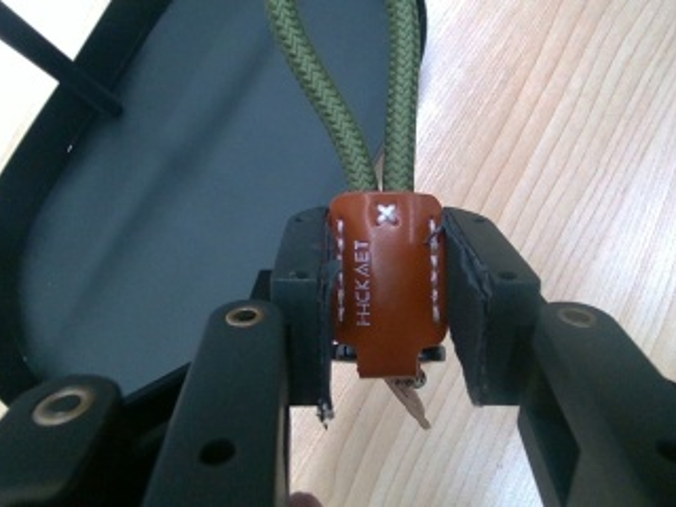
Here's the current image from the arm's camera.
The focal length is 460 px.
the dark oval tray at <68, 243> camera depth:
25.4 centimeters
